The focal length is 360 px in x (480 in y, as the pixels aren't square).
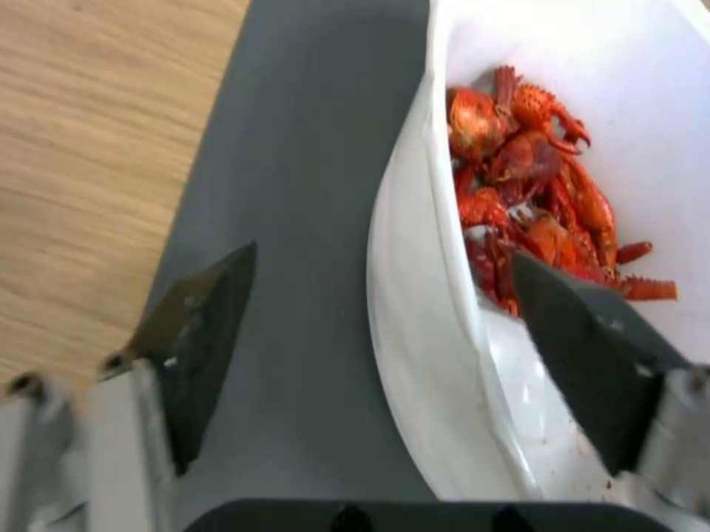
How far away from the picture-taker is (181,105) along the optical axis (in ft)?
0.594

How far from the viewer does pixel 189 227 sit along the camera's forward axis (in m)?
0.166

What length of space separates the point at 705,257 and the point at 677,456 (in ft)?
0.628

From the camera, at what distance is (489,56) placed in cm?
19.6

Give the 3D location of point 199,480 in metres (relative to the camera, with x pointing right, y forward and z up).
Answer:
(-0.063, 0.145, -0.065)

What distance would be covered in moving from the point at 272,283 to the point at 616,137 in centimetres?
21.5

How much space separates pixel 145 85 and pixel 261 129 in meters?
0.057

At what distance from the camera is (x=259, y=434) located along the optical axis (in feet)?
0.518

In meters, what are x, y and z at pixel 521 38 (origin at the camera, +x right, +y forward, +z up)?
(0.092, 0.196, 0.096)

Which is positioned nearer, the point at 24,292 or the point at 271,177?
the point at 24,292

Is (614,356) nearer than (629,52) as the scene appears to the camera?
Yes

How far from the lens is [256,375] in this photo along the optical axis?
0.163 m

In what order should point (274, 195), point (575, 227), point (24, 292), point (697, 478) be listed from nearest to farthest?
point (697, 478), point (24, 292), point (274, 195), point (575, 227)

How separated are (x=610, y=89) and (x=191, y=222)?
0.782ft

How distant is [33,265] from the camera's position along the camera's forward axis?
5.64 inches

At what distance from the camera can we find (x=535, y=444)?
19.5 cm

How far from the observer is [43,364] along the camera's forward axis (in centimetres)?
13.7

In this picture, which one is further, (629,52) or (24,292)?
(629,52)

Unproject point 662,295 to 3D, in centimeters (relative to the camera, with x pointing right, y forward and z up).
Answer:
(18.1, 20.8, -1.1)

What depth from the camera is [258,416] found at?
15.9 cm

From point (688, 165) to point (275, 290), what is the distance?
0.237 meters

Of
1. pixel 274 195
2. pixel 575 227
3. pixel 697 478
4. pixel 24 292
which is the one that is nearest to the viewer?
pixel 697 478

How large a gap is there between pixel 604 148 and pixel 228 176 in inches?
8.83
